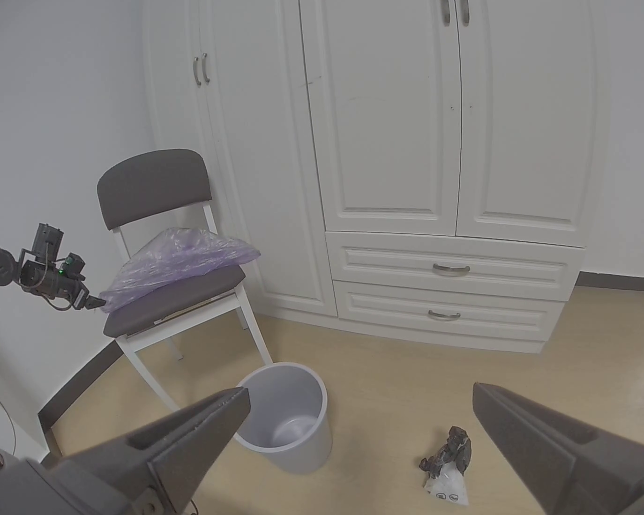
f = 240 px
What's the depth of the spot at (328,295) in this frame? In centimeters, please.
91.5 cm.
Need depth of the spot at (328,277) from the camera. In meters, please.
0.872 m or so.
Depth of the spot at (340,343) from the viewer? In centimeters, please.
The spot at (340,343) sits about 92.2 cm away.
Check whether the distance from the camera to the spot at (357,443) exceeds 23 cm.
yes
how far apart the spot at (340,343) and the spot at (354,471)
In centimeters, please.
It's about 48.2 cm.
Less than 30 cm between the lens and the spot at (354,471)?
no
